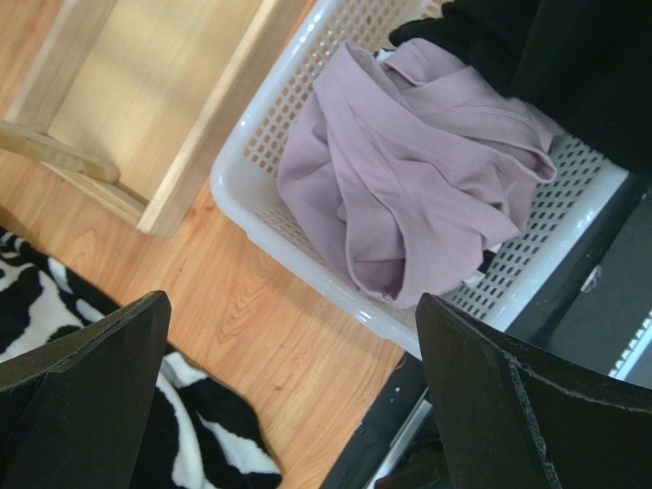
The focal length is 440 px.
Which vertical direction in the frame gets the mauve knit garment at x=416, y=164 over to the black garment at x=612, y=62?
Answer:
Up.
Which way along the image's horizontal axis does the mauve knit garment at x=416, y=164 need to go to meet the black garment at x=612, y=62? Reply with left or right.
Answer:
Right.
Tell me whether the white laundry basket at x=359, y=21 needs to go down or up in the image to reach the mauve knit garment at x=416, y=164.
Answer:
Down.
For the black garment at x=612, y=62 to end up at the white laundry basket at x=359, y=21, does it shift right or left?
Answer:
Left.
